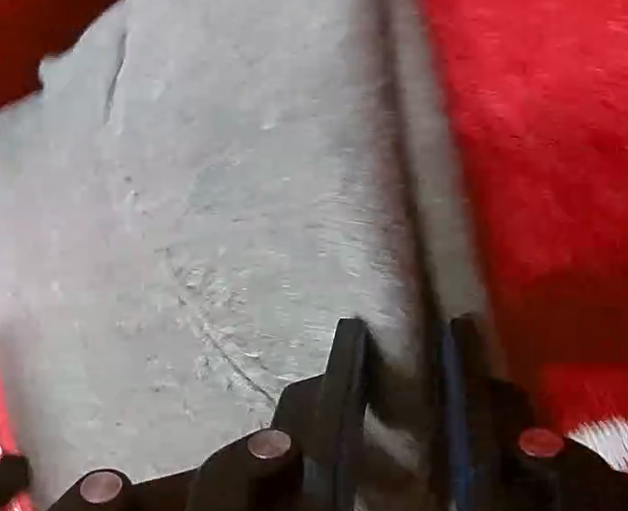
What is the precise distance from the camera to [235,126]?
0.14 meters

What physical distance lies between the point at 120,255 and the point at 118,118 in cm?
4.3

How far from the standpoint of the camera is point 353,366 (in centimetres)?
9.6

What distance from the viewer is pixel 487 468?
7.2cm

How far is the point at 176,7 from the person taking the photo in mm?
155

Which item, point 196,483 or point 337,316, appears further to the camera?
point 337,316

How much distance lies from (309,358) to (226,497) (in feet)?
0.17

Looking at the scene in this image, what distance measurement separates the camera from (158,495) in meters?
0.08

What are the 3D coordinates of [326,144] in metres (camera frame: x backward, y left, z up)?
(-0.123, -0.003, 0.025)

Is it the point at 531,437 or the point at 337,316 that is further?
the point at 337,316

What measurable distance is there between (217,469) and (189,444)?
0.226 ft

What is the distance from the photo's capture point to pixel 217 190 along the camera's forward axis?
139 mm

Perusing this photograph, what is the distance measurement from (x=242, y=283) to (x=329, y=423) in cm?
5.5

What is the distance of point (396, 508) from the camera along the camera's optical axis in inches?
4.15

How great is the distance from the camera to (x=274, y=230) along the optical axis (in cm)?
12.8

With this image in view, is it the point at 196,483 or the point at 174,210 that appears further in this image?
the point at 174,210

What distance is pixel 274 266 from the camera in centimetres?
12.7

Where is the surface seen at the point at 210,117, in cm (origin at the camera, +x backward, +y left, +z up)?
(-14.3, 2.8, 3.6)

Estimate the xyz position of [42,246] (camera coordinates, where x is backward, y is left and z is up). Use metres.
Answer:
(-0.183, 0.098, 0.001)

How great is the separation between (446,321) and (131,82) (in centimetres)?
12.0

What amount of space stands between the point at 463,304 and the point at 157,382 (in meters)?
0.08
